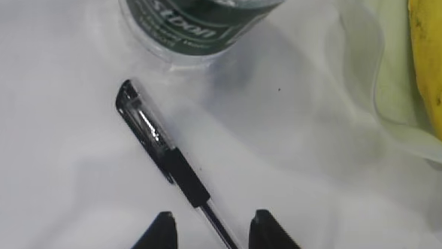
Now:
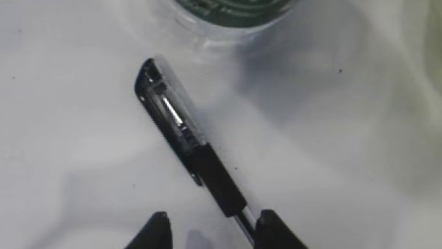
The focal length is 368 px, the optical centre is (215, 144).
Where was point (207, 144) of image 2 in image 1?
[176, 148]
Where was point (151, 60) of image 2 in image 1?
[128, 81]
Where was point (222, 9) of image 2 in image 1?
[184, 42]
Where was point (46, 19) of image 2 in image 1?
[41, 50]
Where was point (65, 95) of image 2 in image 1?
[57, 110]
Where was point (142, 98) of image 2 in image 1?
[121, 111]
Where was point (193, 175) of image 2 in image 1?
[165, 174]
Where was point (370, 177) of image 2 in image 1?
[307, 174]
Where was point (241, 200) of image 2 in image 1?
[206, 194]
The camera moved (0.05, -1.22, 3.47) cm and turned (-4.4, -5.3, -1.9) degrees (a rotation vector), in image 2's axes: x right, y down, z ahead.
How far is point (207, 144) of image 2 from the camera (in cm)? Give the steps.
Match in image 1: (176, 148)
Lens distortion: small
Corrected for the turn = (176, 148) rotated by (4.4, 5.3, 1.9) degrees = (211, 119)
Disparity in y = 119 - 144 = -25 px
Pixels from centre = 119 - 144 = -25 px
Depth = (focal length * move down - pixels from centre * move ahead) / disparity = (368 * (-1.22) - (-25) * 3.47) / (-25) = (-448.96 - (-86.75)) / (-25) = -362.21 / (-25) = 14.5 cm
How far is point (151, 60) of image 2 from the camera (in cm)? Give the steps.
Match in image 1: (128, 81)
Lens distortion: small
Corrected for the turn = (128, 81) rotated by (4.4, 5.3, 1.9) degrees = (165, 50)
Disparity in x = 165 - 151 = 14 px
Pixels from centre = 165 - 215 = -50 px
Depth = (focal length * move right - pixels from centre * move ahead) / disparity = (368 * 0.05 - (-50) * 3.47) / 14 = (18.4 - (-173.5)) / 14 = 191.9 / 14 = 13.7 cm
